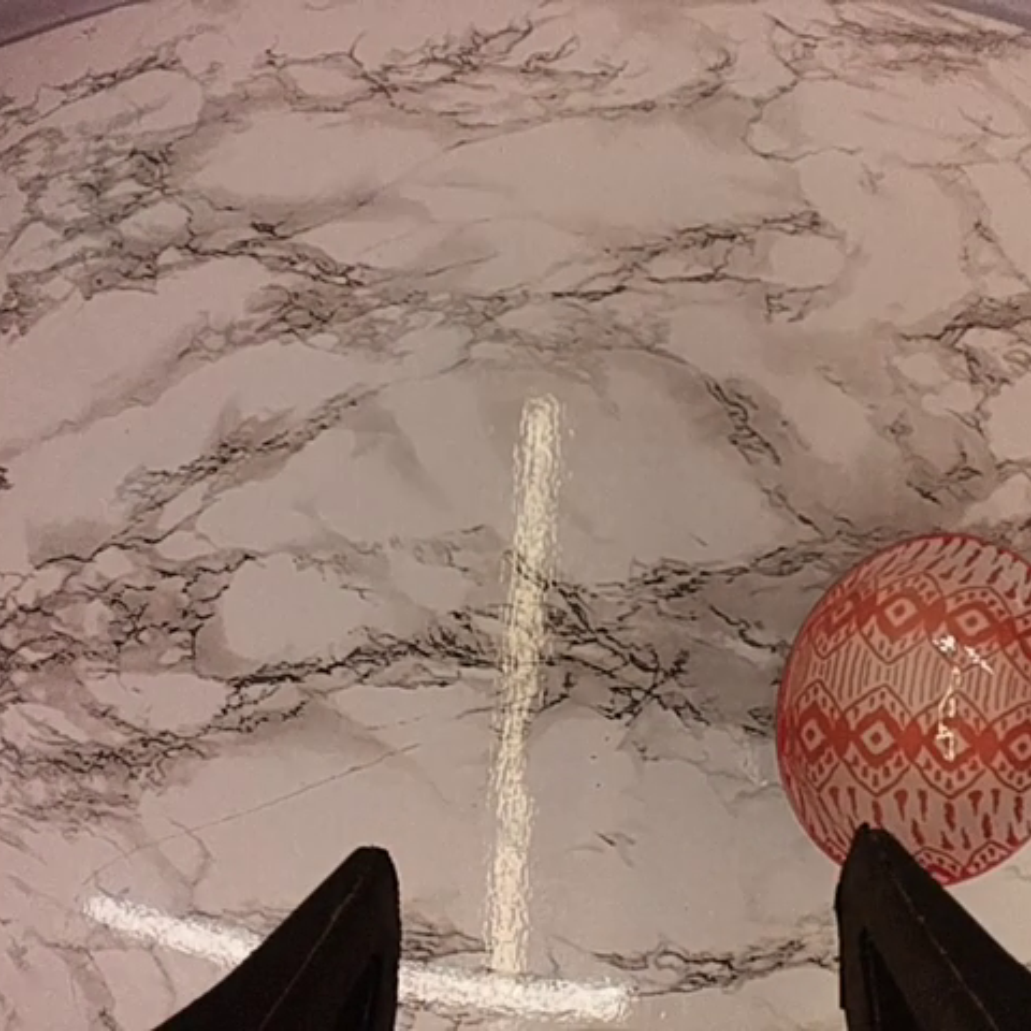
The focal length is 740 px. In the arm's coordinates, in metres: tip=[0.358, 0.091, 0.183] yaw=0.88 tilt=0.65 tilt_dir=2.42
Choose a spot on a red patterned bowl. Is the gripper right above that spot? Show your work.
Red patterned bowl: pixel (963, 782)
Spot straight below the gripper: (600, 742)
Error right in the picture ≈ 0.136 m
Error up in the picture ≈ -0.022 m
Picture right, in the arm's axes = (cos(yaw), sin(yaw)) = (cos(0.88), sin(0.88)) = (0.637, 0.771)
Picture up, in the arm's axes = (-sin(yaw), cos(yaw)) = (-0.771, 0.637)
Move = error right × picture right + error up × picture up = 0.136 × (0.637, 0.771) + (-0.022) × (-0.771, 0.637) = (0.104, 0.091) m
Goal = tip + move = (0.358, 0.091) + (0.104, 0.091) = (0.462, 0.182) m
Length of the move = √(0.104² + 0.091²) = 0.138 m
Lined up (within 0.02 m)? 0.138 ≥ 0.02, so no
